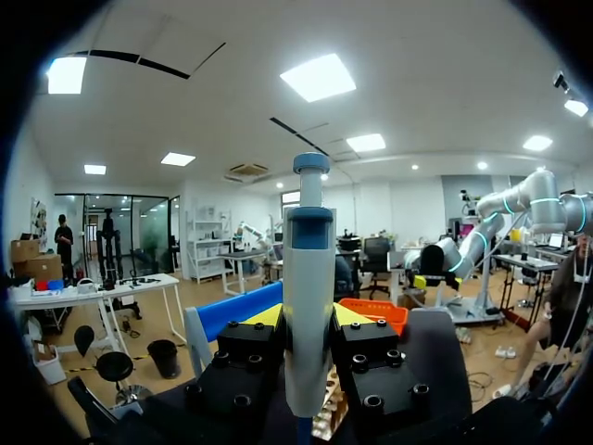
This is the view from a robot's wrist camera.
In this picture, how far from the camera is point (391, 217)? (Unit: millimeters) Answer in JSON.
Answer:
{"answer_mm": 5046}
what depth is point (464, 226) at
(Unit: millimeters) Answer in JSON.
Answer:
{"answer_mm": 3983}
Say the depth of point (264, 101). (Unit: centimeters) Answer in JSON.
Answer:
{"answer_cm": 187.5}
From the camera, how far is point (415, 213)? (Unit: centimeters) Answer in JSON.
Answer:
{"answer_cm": 473.6}
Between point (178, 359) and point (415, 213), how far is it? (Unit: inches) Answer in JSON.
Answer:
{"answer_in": 223.2}
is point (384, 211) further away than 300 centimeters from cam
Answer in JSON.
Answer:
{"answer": true}
